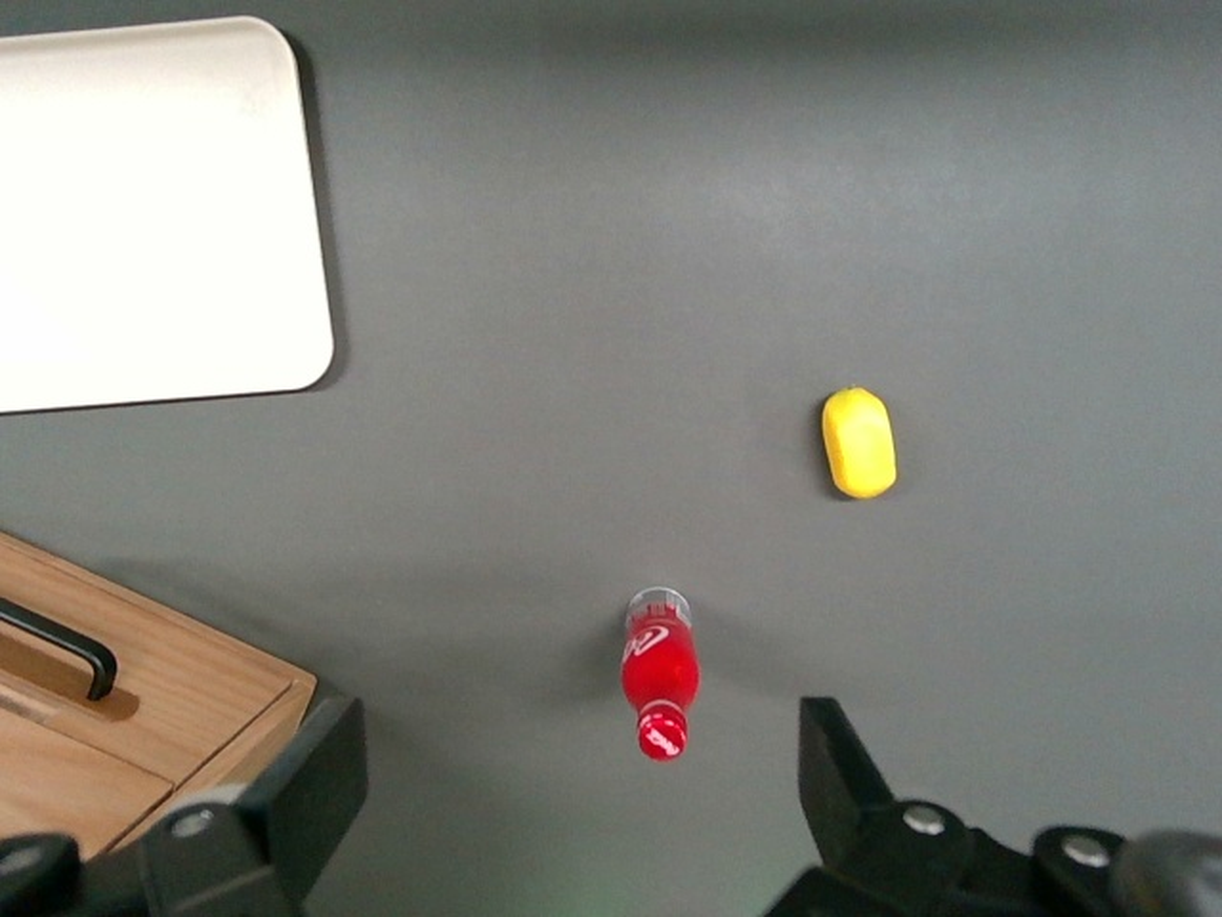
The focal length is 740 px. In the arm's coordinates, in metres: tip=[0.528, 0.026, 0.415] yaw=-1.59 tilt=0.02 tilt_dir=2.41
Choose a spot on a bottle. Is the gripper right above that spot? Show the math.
Bottle: pixel (659, 669)
Spot straight below the gripper: (619, 447)
Error right in the image ≈ 0.026 m
Error up in the image ≈ -0.125 m
Image right, in the arm's axes = (cos(yaw), sin(yaw)) = (cos(-1.59), sin(-1.59)) = (-0.019, -1.000)
Image up, in the arm's axes = (-sin(yaw), cos(yaw)) = (1.000, -0.019)
Move = error right × image right + error up × image up = 0.026 × (-0.019, -1.000) + (-0.125) × (1.000, -0.019) = (-0.125, -0.024) m
Goal = tip + move = (0.528, 0.026) + (-0.125, -0.024) = (0.403, 0.002) m
Distance to move = √((-0.125)² + (-0.024)²) = 0.127 m
Lined up (within 0.02 m)? 0.127 ≥ 0.02, so no
